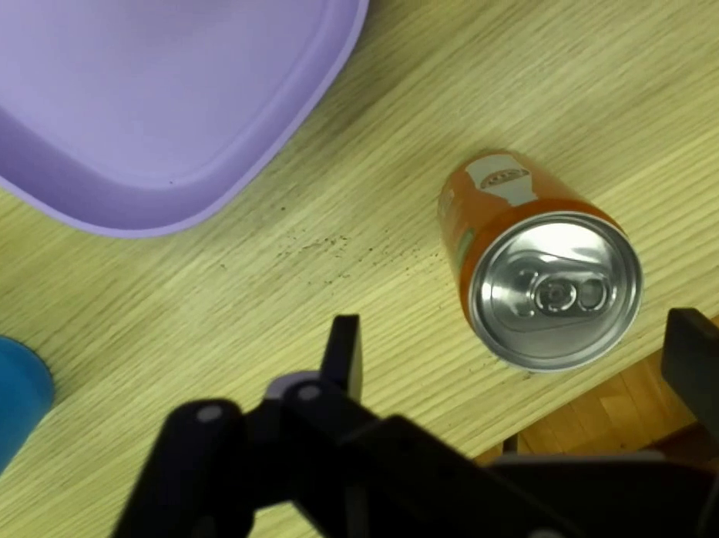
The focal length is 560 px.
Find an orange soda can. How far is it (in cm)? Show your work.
Location: (544, 260)
Endpoints: (478, 336), (579, 196)
Apparent size = √((579 - 478)² + (336 - 196)²) = 173 px
Real size ≈ 5.6 cm
Distance from the camera = focal length × real size / apparent size = 560 × 5.6 / 173 = 18.1 cm
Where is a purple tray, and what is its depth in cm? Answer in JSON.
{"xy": [119, 105], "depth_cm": 25.0}
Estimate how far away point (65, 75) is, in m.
0.244
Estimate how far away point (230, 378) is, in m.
0.302
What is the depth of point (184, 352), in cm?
29.6
